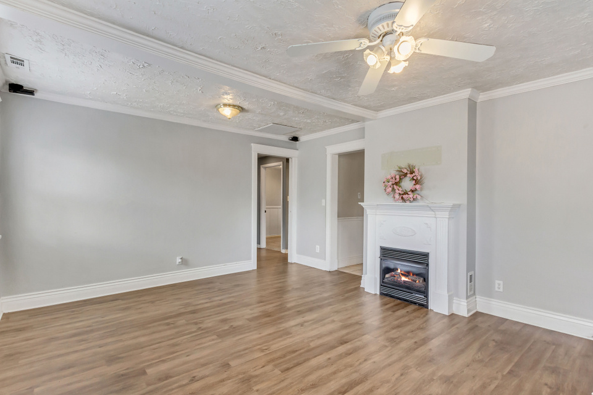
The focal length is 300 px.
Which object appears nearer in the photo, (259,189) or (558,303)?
(558,303)

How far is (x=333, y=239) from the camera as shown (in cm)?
533

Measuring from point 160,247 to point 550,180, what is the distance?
191 inches

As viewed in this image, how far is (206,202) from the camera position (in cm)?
488

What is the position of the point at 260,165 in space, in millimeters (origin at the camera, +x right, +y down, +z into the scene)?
(-961, -864, 8027)

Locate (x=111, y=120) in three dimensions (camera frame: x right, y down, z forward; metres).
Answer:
(-2.44, -1.02, 4.02)

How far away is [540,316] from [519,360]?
0.95 metres

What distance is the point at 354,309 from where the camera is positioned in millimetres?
3434

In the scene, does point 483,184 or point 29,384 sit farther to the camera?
point 483,184

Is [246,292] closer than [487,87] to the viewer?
No

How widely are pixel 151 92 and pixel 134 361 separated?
277cm

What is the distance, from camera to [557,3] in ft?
5.89

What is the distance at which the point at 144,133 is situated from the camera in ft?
14.1

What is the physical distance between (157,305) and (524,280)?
412cm

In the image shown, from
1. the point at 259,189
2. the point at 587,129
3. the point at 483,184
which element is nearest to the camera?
the point at 587,129

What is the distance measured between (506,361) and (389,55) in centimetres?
250

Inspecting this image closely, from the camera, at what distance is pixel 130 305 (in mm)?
3574

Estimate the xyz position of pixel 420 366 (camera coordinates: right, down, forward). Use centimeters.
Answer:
(94, 129, 223)

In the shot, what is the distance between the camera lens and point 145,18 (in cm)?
202

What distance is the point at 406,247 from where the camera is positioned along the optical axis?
12.2 feet

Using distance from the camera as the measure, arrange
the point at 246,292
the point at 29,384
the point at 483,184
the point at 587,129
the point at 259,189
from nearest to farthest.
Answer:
the point at 29,384 < the point at 587,129 < the point at 483,184 < the point at 246,292 < the point at 259,189

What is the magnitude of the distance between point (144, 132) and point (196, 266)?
215 centimetres

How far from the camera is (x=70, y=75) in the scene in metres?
3.03
